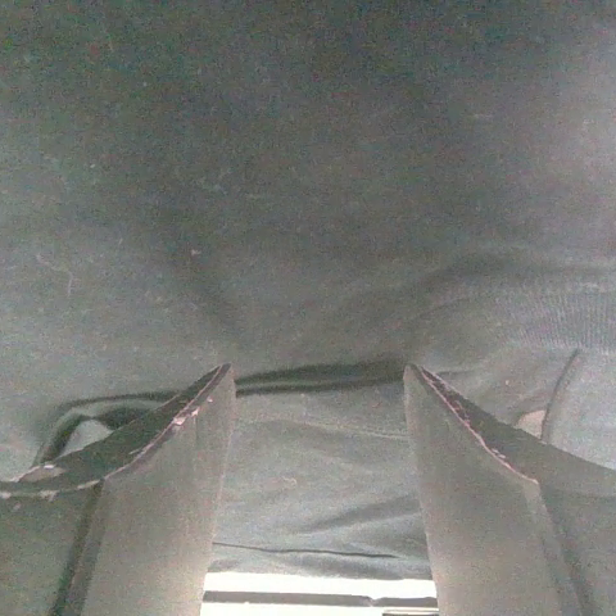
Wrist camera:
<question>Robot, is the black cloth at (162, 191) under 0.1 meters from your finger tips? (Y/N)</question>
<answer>Y.</answer>
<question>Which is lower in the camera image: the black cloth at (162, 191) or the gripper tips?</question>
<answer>The gripper tips.</answer>
